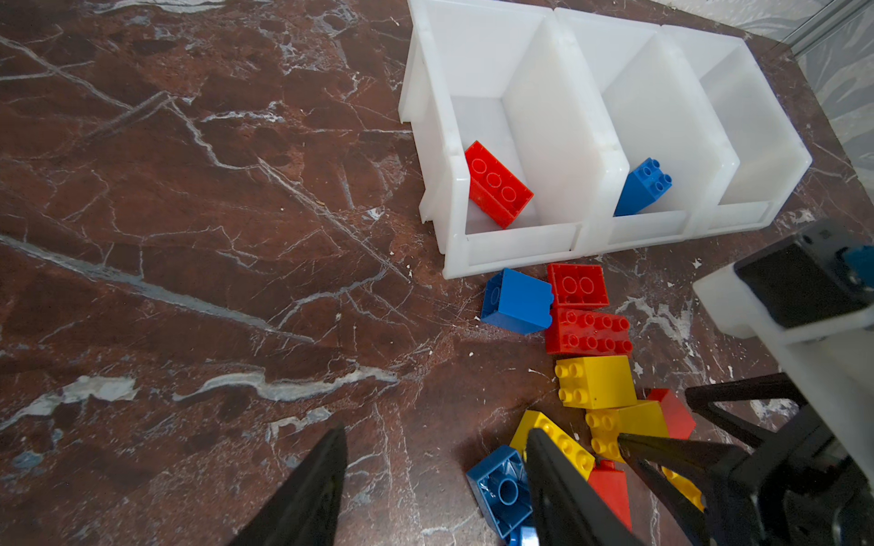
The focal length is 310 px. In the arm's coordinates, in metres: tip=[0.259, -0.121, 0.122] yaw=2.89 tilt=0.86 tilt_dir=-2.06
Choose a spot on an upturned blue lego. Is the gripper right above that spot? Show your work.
Upturned blue lego: at (501, 492)
Going straight down, the gripper lands at: (384, 420)
Error right in the image ≈ 0.073 m
Error up in the image ≈ -0.038 m
Image right, in the arm's axes = (cos(yaw), sin(yaw)) = (cos(2.89), sin(2.89)) = (-0.969, 0.249)
Image up, in the arm's axes = (-sin(yaw), cos(yaw)) = (-0.249, -0.969)
Move = error right · image right + error up · image up = 0.073 · (-0.969, 0.249) + (-0.038) · (-0.249, -0.969) = (-0.061, 0.055) m
Target = tip + move = (0.259, -0.121) + (-0.061, 0.055) = (0.198, -0.066) m
Length of the move = √((-0.061)² + 0.055²) = 0.082 m
Lined up (within 0.02 m)? 0.082 ≥ 0.02, so no
